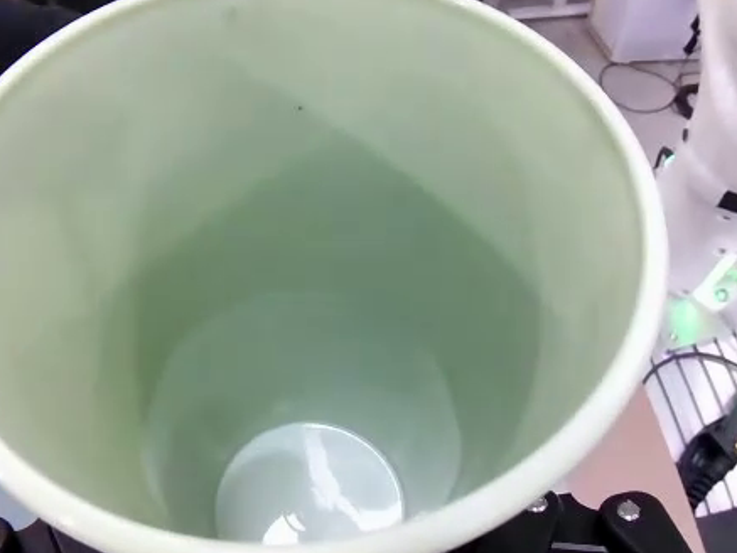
For this image, is the spot at pixel column 702, row 134 less than 20 cm away from the camera? True or false? false
For this image, is the spot at pixel column 17, row 513 less than 60 cm away from the camera? True or false? true
For this image, is the spot at pixel column 668, row 503 less than 24 cm away from the camera? True or false? false
For this image, is the spot at pixel column 508, row 7 less than 96 cm away from the camera? True or false? false
For this image, is the spot at pixel column 604, row 81 less than 320 cm away from the camera? True or false? true
For this image, is the spot at pixel column 646, row 427 less than 19 cm away from the camera? True or false? false
